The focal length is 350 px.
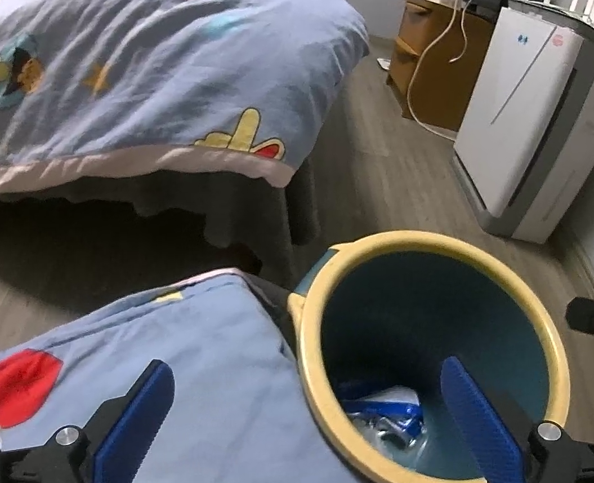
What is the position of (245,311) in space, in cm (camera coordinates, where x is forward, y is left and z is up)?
(28.6, 4.4, -5.8)

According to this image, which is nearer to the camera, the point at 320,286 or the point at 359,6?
the point at 320,286

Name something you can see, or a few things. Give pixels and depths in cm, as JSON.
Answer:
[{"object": "blue cartoon quilt", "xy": [95, 57], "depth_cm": 33.6}, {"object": "wooden cabinet", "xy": [439, 57], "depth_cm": 106.7}, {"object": "white air purifier", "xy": [535, 119], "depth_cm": 60.6}]

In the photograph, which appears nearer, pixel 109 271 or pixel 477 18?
pixel 109 271

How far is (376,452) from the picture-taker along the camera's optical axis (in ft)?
0.610

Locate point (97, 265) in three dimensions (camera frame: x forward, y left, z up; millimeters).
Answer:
(588, 386, -40)

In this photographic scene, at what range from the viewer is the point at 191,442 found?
0.669ft

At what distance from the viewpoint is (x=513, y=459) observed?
5.6 cm

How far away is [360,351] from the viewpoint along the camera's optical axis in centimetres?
43.9

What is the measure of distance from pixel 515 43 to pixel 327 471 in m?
0.969

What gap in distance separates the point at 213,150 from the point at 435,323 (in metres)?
0.321

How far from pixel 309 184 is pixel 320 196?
319 mm

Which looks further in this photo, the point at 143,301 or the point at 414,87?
the point at 414,87

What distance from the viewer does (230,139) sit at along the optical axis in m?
0.282

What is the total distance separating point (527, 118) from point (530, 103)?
3.7 centimetres

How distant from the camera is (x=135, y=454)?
74mm

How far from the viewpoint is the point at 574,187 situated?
67.6cm

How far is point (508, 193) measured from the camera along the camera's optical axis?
0.729 metres
